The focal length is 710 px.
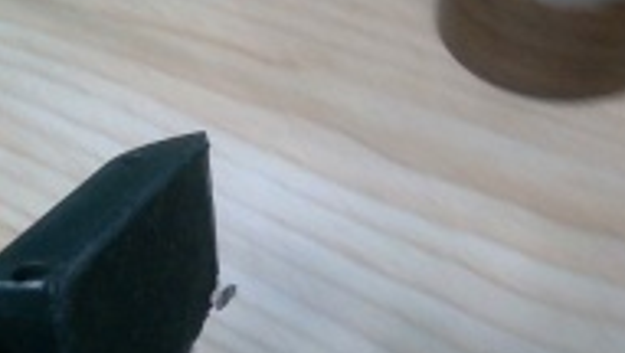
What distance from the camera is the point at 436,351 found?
5.50 inches

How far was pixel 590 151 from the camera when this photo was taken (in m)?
0.17

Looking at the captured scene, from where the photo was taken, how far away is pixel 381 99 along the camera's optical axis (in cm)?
18.3

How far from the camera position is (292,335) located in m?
0.14

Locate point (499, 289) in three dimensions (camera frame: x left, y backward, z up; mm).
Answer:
(-39, -147, -24)

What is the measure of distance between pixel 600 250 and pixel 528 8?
5.8cm

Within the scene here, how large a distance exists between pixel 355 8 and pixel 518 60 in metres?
0.06

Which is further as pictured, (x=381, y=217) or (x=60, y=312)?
(x=381, y=217)

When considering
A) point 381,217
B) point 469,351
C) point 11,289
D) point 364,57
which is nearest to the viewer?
point 11,289

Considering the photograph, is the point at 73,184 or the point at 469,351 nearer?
the point at 469,351

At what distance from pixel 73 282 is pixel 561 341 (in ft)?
0.34

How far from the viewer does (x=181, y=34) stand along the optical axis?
0.20 m

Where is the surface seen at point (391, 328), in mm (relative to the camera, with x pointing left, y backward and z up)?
(-16, -144, -30)

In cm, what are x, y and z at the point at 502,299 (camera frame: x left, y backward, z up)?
(-4.0, -14.5, -2.6)

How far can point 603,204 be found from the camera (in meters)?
0.16

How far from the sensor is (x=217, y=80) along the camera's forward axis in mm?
192

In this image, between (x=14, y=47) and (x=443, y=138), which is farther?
(x=14, y=47)

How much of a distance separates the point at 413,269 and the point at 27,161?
0.310 ft

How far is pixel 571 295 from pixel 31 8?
0.550 ft

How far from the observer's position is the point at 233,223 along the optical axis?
16.3 cm

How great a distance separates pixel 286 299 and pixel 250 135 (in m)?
0.05

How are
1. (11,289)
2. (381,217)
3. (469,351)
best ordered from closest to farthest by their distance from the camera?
(11,289) < (469,351) < (381,217)

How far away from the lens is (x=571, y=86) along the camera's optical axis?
0.565 ft
